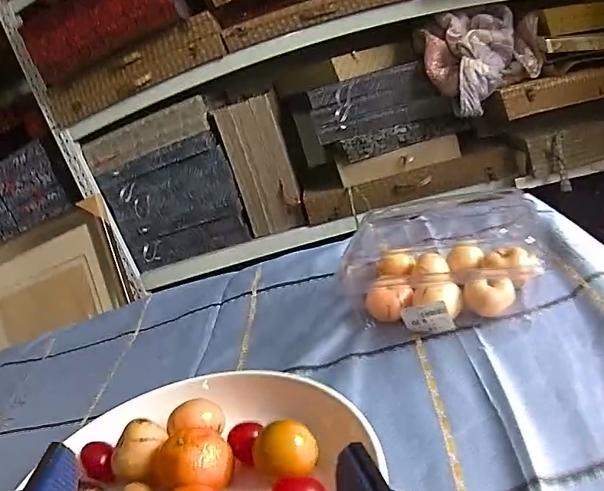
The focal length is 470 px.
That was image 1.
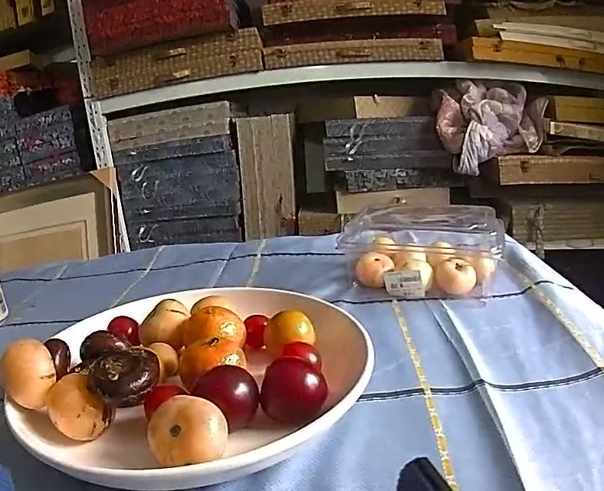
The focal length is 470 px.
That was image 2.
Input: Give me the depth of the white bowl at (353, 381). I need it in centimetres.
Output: 28.1 centimetres.
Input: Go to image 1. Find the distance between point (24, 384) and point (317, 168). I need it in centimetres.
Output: 108.6 centimetres.
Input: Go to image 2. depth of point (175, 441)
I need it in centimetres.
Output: 22.0 centimetres.
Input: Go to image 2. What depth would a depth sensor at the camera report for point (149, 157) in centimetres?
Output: 142.6 centimetres.
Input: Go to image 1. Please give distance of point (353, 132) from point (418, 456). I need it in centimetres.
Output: 108.6 centimetres.
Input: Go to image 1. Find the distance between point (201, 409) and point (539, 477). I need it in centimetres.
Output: 22.1 centimetres.
